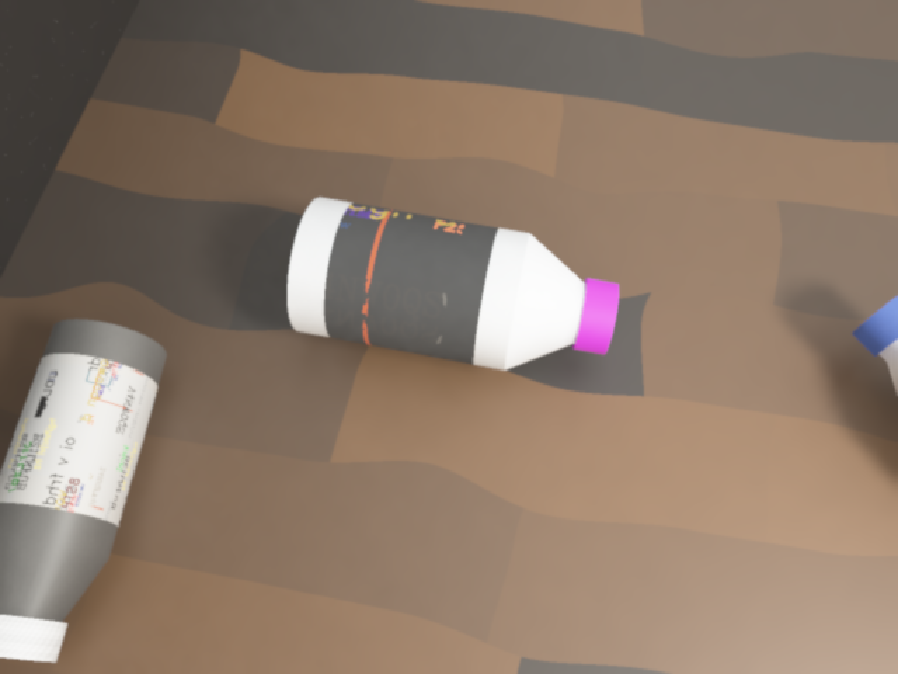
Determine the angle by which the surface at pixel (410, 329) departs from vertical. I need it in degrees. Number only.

24

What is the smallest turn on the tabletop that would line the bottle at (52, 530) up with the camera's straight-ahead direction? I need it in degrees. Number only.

7

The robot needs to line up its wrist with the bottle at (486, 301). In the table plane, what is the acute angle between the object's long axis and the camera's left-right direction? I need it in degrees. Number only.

12

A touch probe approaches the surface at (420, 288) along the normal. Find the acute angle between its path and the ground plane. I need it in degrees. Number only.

60

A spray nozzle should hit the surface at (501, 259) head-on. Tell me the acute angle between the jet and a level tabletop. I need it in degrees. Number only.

85

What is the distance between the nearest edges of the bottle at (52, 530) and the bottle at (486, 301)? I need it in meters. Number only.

0.055

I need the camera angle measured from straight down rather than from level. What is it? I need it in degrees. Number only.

24

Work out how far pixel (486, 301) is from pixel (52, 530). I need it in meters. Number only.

0.177

